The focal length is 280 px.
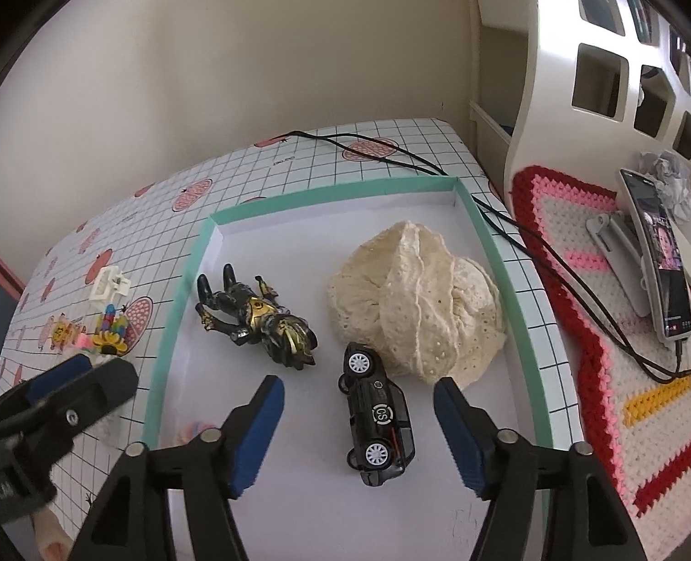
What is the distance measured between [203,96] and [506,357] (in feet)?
1.953

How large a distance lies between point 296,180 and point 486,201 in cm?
20.5

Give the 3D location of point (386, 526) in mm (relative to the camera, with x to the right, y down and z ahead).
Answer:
(20, 126, 102)

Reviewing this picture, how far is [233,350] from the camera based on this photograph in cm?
18.2

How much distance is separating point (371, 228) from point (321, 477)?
7.31 inches

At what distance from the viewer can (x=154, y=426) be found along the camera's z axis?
13.5 centimetres

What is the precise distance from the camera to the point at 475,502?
3.95 inches

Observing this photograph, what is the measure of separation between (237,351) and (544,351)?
0.207 m

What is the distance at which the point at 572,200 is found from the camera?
0.209 m

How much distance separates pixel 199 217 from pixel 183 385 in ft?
0.709

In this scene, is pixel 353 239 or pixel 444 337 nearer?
pixel 444 337

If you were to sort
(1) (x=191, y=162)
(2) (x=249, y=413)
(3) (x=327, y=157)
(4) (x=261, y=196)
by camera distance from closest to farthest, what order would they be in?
(2) (x=249, y=413)
(4) (x=261, y=196)
(3) (x=327, y=157)
(1) (x=191, y=162)

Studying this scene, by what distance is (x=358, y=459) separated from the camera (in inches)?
4.09

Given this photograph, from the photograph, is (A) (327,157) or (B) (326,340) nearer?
(B) (326,340)

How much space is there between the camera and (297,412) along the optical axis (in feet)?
0.490

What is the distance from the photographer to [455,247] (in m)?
0.202

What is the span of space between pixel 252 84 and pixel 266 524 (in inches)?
22.78

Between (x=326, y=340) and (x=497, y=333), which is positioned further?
(x=326, y=340)

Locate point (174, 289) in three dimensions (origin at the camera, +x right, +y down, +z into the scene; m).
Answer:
(-0.168, 0.005, 0.240)

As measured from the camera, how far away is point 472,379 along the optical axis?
0.431 feet

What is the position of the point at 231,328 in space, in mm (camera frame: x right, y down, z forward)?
(-70, 29, 161)

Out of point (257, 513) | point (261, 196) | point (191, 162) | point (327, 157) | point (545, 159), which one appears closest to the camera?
point (257, 513)

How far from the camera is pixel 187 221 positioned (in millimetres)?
310
